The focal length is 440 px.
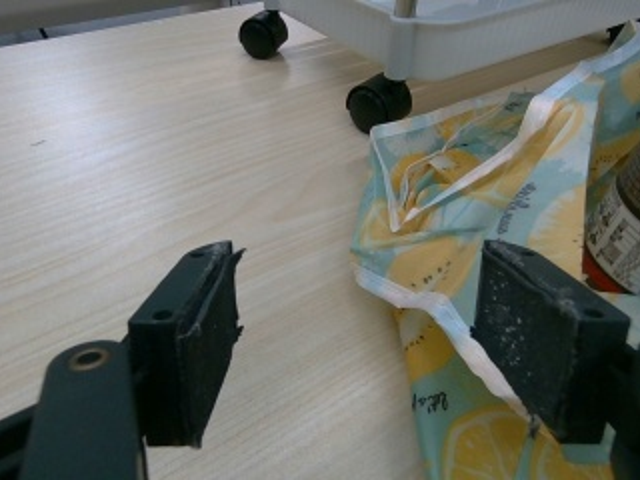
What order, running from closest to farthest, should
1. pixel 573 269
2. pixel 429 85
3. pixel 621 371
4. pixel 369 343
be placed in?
pixel 621 371 → pixel 573 269 → pixel 369 343 → pixel 429 85

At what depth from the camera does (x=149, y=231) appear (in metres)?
0.227

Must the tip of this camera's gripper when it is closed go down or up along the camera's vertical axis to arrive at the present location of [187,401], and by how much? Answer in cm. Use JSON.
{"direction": "down", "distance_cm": 1.9}

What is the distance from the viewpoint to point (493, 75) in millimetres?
380

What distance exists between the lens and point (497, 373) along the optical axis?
93mm

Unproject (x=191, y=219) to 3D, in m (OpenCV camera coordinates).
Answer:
(-0.069, -0.011, 0.234)

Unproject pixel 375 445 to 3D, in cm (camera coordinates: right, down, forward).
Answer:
(1.9, 7.2, 15.1)

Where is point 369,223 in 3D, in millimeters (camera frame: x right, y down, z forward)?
(22, -8, 194)

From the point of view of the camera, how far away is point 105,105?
326 millimetres

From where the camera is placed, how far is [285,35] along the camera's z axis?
387 mm

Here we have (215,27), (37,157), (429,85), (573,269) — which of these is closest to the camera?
(573,269)

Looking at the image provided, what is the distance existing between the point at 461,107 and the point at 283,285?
0.165 meters

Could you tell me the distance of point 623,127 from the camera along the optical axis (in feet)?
0.727

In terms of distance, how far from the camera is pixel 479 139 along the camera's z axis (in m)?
0.275

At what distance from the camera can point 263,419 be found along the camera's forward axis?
0.516ft

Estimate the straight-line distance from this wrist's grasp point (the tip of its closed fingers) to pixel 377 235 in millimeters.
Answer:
79

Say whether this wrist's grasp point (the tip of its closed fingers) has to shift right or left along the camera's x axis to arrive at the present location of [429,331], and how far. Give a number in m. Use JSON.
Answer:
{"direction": "right", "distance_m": 0.028}

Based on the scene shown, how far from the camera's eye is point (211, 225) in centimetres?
23.1

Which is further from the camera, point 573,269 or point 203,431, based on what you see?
point 573,269

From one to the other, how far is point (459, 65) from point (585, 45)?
0.879 feet

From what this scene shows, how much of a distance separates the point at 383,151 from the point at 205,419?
17.7 centimetres

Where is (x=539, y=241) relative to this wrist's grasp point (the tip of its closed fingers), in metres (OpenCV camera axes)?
(0.054, -0.007, 0.013)

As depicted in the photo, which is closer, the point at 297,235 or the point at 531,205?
the point at 531,205

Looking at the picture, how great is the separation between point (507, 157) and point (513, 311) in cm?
8.9

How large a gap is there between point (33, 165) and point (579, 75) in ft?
1.001

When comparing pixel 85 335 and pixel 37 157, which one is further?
pixel 37 157
